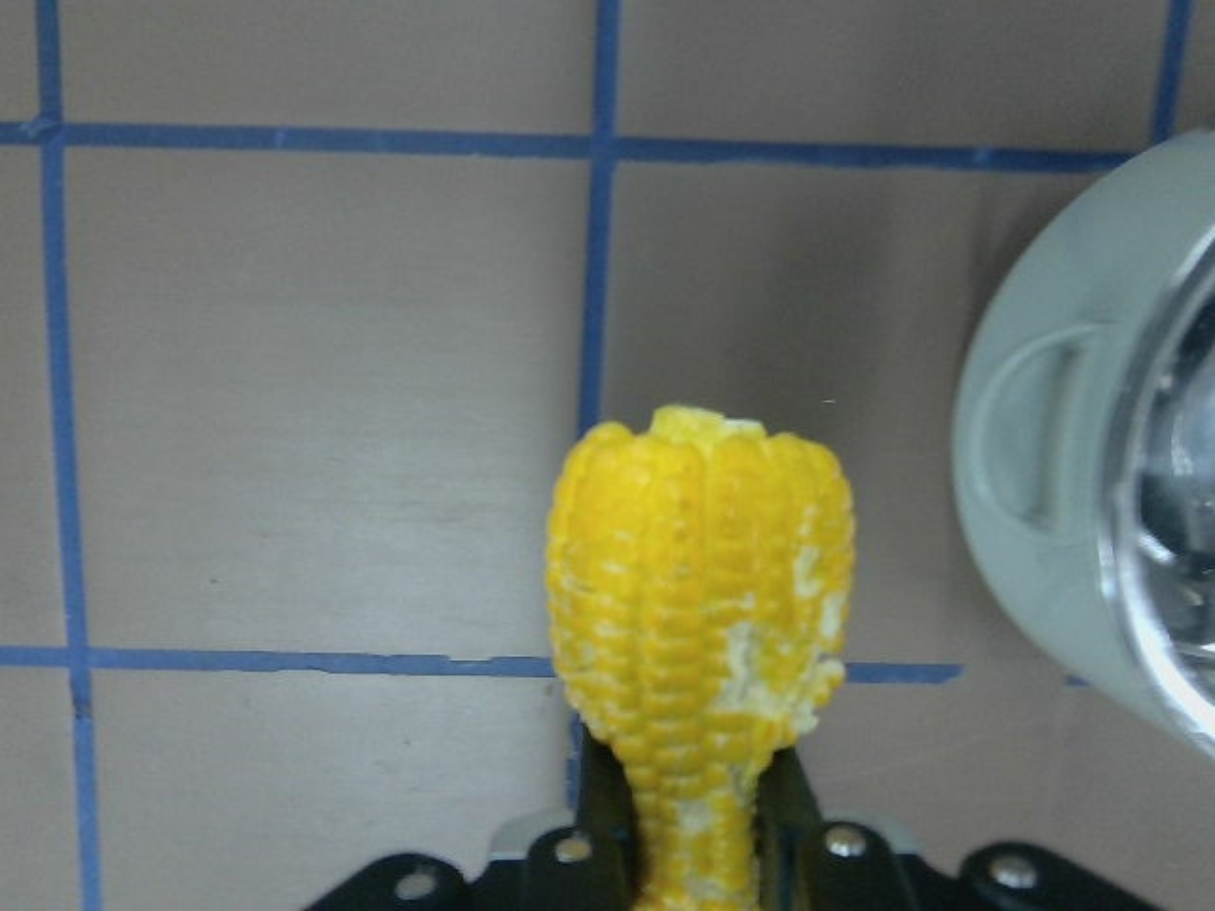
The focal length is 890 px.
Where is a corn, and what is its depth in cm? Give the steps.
Position in the image: (697, 577)
Opposite edges: (555, 658), (834, 658)
Size in pixels = 834 − 555 = 279 px
True size ≈ 4.4 cm
Depth = focal length × true size / size in pixels = 890 × 4.4 / 279 = 14.0 cm
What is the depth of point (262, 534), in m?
0.40
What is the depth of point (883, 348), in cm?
37.8
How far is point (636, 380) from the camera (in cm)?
38.1
